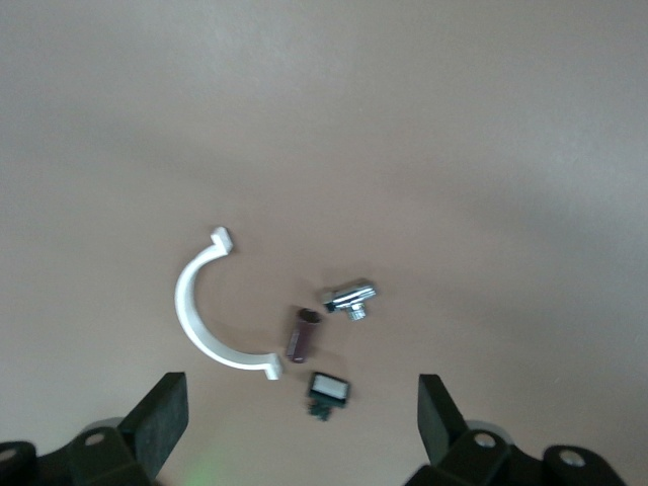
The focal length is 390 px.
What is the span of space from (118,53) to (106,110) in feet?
0.20

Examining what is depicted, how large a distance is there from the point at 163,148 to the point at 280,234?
0.531ft

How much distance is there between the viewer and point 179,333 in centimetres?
51.6

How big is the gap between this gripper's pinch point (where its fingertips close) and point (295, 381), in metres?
0.37

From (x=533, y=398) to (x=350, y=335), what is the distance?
238 mm

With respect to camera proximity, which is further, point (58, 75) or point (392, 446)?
point (392, 446)

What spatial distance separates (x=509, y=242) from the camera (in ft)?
1.38

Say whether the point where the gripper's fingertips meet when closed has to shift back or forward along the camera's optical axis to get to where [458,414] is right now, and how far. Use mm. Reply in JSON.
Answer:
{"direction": "back", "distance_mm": 46}

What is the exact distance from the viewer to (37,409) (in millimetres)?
595

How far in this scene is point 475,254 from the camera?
43.0 centimetres

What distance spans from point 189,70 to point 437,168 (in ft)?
0.91

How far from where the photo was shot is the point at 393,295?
1.504 ft

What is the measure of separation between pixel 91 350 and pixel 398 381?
423 mm

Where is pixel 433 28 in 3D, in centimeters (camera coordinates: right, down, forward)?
(10.0, -20.5, 36.5)

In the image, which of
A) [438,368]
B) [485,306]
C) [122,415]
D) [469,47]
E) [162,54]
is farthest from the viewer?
[122,415]

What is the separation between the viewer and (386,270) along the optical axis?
44.9 centimetres

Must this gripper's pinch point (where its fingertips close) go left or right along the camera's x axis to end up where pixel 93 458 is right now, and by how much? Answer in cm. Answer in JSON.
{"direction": "left", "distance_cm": 4.9}

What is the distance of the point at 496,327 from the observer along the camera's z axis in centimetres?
45.5

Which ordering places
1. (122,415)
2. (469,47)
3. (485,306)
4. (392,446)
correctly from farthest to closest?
(122,415) → (392,446) → (485,306) → (469,47)

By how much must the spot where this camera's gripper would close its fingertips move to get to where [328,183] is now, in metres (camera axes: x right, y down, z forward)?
(0.012, -0.131, 0.261)

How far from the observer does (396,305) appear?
0.46 metres

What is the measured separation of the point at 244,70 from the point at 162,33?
3.61 inches

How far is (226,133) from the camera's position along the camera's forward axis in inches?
16.60

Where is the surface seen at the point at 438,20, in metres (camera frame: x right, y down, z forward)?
(0.104, -0.211, 0.362)

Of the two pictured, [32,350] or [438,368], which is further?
[32,350]

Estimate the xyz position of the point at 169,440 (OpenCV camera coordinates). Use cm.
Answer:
(-5.4, 6.6, 13.2)
